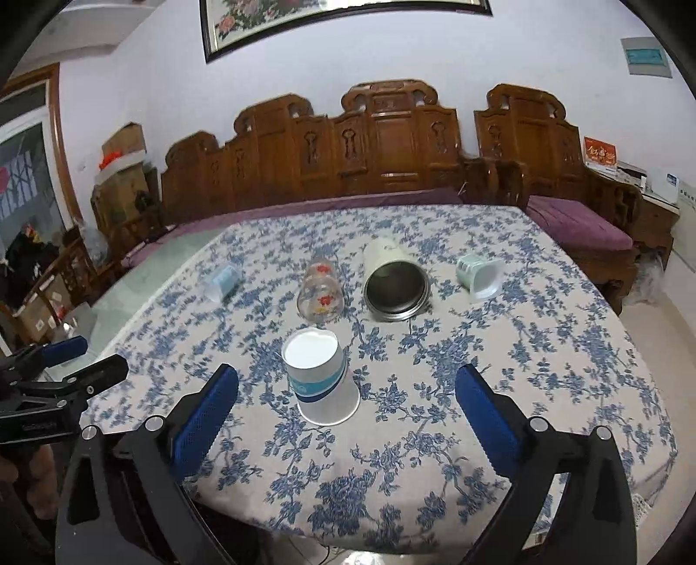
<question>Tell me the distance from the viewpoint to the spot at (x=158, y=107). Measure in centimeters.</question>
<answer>132.9</answer>
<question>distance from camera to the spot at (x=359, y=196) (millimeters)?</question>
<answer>1345</answer>
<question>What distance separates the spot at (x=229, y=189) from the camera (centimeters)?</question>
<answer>154.8</answer>
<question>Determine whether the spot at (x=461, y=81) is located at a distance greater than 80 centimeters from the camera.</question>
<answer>yep</answer>
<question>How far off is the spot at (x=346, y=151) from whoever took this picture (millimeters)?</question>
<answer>1323</answer>
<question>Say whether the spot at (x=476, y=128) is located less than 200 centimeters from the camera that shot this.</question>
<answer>yep</answer>
